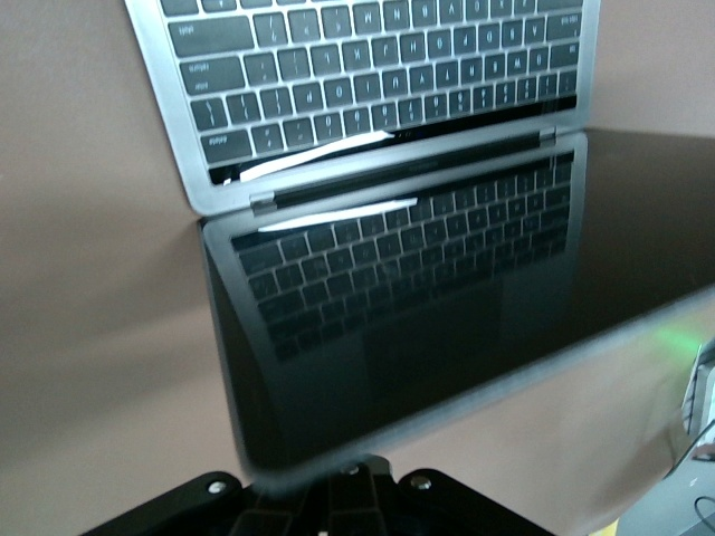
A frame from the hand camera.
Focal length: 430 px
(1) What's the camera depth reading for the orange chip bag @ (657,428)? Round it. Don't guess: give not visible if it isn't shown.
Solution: not visible
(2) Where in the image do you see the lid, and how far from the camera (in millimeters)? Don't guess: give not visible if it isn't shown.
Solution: (425,303), 152 millimeters
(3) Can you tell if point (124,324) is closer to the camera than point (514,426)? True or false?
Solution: true
